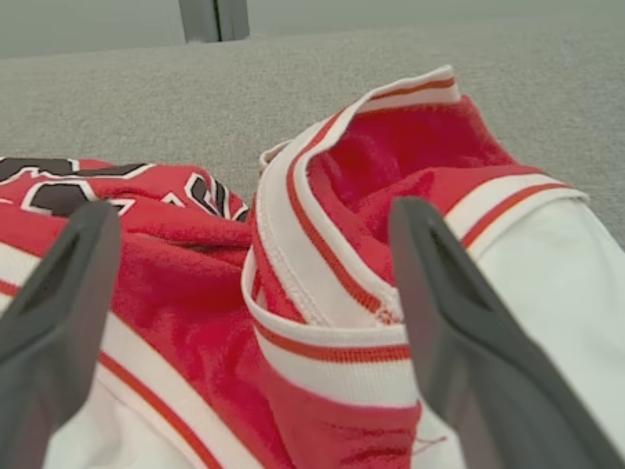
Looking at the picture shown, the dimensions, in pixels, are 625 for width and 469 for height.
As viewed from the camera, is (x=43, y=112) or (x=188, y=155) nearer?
(x=188, y=155)

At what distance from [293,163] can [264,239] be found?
0.92 inches

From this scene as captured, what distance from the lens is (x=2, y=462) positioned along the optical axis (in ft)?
0.221

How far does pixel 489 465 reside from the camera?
77 millimetres

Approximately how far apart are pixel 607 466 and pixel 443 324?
0.023 m

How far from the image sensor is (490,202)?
0.753 ft

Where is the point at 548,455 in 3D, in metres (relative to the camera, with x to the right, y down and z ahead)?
(0.023, 0.022, 0.073)

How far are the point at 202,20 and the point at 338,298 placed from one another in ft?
1.994

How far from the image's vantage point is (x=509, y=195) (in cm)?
23.4

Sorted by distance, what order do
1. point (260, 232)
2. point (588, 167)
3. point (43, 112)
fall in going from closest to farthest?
1. point (260, 232)
2. point (588, 167)
3. point (43, 112)

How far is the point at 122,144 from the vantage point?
0.321 metres

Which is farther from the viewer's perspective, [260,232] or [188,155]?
[188,155]

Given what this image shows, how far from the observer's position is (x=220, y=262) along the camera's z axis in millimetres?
205

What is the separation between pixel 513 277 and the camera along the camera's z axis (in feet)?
0.721

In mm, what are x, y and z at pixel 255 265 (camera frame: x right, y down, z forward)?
(-16, 9, 191)

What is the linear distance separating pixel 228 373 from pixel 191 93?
8.09 inches

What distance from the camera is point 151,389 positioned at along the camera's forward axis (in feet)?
0.626

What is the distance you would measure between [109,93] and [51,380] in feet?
1.037

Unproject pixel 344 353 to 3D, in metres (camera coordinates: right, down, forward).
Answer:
(0.007, 0.027, 0.161)

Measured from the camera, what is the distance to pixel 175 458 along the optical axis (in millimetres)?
174

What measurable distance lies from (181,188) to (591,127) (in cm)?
19.7

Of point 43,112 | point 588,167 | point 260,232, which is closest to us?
point 260,232
